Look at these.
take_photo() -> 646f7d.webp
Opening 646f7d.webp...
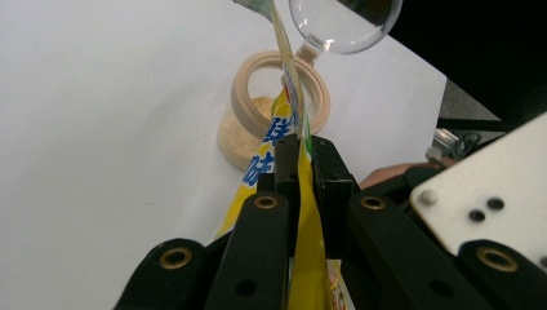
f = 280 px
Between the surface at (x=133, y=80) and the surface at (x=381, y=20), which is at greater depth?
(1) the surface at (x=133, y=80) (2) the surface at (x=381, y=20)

(1)

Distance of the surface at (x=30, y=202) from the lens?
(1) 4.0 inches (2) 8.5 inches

(2)

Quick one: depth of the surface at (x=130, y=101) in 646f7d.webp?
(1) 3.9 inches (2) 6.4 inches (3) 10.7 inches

(3)

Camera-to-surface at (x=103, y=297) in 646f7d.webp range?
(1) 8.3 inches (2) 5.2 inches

(1)

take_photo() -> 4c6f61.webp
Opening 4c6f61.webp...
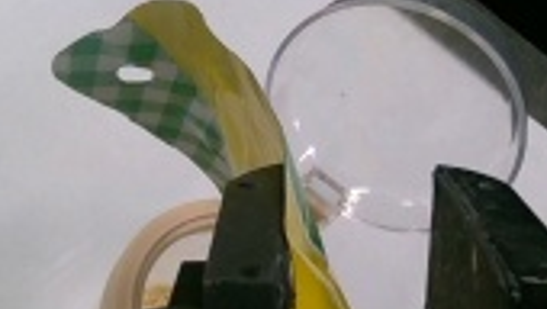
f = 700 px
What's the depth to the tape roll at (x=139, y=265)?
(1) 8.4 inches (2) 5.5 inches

(1)

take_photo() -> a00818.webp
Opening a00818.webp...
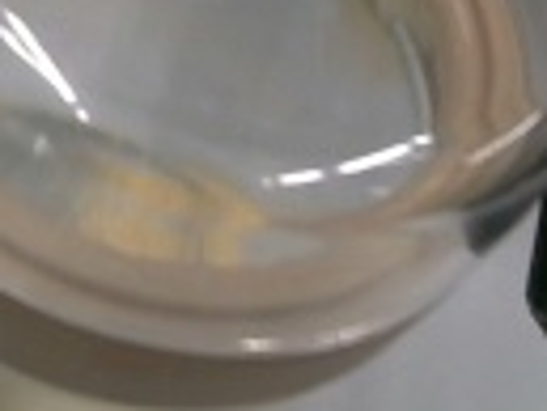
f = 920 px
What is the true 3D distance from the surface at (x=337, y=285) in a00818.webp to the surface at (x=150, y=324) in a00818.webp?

0.8 inches

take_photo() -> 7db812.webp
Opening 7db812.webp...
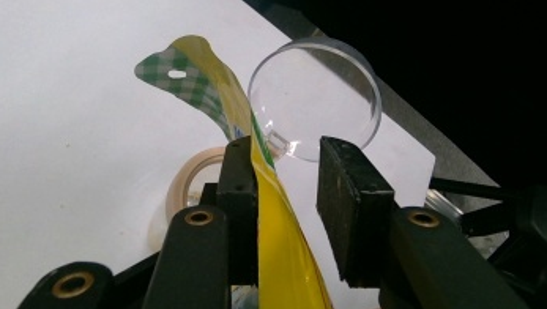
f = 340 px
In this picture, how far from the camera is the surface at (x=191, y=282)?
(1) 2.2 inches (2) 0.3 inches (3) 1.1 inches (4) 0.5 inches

(1)

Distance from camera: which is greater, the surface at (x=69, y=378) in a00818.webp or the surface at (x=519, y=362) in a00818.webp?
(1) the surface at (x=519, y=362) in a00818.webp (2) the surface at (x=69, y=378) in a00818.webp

(1)

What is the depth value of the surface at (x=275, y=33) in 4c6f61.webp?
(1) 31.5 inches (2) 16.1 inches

(2)

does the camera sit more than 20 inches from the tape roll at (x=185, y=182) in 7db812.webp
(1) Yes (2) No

(2)

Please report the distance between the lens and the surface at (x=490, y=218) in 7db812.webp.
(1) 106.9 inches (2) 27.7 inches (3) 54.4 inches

(3)

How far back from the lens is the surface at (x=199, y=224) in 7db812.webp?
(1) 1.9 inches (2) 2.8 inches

(2)

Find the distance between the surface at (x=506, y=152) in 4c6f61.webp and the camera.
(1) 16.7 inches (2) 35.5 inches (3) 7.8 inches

(3)

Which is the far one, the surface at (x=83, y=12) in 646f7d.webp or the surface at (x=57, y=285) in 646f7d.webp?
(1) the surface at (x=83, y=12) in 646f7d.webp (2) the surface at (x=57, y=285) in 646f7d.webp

(1)

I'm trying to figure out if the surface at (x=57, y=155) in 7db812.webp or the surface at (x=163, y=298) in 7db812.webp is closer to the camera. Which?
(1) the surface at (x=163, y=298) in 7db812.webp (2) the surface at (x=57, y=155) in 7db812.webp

(1)

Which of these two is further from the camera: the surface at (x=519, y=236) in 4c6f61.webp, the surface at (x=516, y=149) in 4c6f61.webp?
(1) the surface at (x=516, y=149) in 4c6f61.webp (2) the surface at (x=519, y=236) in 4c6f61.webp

(1)

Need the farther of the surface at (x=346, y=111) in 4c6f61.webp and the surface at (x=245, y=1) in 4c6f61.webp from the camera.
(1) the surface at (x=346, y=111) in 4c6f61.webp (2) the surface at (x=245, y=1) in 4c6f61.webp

(2)

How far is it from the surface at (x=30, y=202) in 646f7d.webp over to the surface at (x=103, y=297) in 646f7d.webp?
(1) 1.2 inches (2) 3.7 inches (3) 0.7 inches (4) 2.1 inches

(2)

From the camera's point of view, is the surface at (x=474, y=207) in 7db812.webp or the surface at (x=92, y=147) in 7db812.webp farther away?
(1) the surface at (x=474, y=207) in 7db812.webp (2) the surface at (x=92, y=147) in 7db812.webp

(1)

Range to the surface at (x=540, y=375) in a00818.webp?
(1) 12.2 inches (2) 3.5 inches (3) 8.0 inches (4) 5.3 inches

(3)

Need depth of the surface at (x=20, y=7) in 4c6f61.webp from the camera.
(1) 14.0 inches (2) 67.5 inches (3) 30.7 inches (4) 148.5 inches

(1)

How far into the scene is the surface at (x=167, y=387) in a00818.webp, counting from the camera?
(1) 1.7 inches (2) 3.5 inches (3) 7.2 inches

(2)

